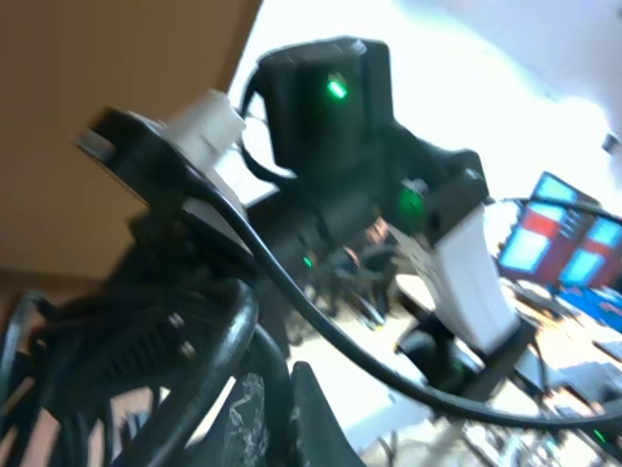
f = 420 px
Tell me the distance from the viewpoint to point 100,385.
0.181 m.
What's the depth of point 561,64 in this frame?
2.715 m.
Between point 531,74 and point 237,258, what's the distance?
3.048 m.
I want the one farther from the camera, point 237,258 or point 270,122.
Point 270,122.
